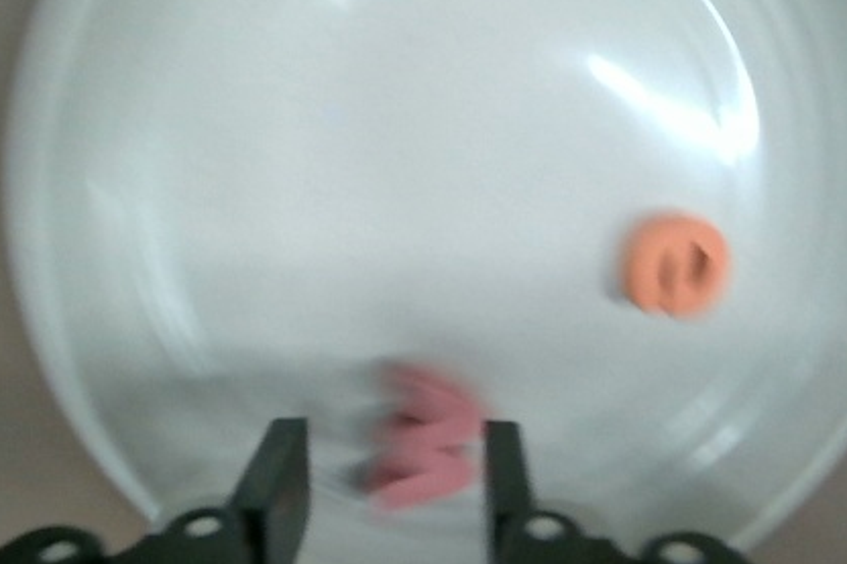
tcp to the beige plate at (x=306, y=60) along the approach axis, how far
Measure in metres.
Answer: 0.018 m
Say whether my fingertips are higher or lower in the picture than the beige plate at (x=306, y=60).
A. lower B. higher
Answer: A
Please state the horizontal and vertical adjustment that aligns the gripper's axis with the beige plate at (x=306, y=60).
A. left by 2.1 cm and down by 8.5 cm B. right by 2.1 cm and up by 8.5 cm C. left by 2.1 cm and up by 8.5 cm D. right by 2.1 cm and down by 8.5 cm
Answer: C
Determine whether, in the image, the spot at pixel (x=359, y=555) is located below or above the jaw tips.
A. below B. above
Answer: A
